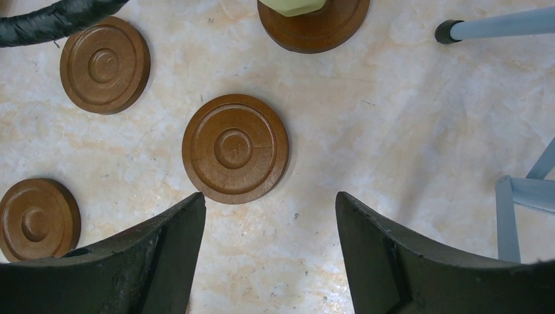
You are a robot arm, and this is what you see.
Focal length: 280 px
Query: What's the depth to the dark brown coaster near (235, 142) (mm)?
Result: 285 mm or so.
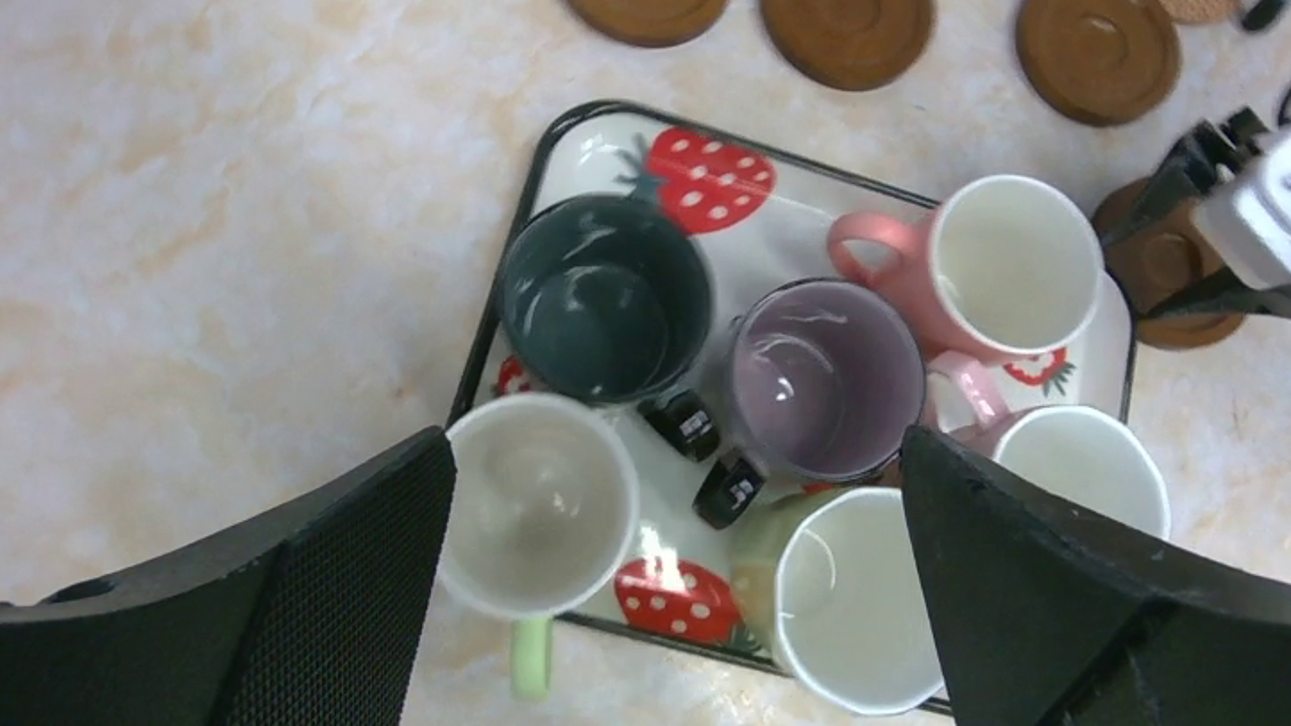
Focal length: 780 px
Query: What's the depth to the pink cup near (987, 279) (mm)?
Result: 376 mm or so.
